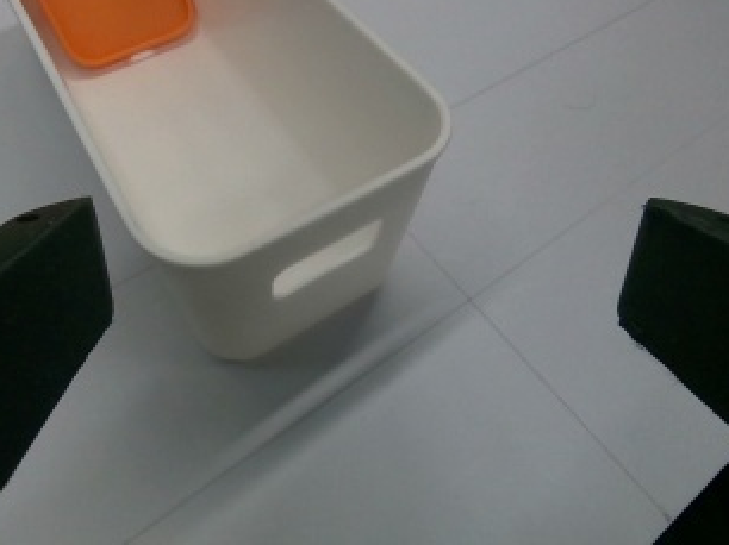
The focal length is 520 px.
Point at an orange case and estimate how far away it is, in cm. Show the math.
Location: (117, 15)
Edge pixels: (51, 20), (191, 20)
Size in the image = 191 - 51 = 140 px
Real size ≈ 7.3 cm
Distance = focal length · real size / size in the image = 520 · 7.3 / 140 = 27.1 cm
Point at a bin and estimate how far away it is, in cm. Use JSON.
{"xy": [263, 129], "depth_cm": 27.0}
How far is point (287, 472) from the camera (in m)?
0.191
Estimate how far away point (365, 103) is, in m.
0.191
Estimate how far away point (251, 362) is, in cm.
21.0
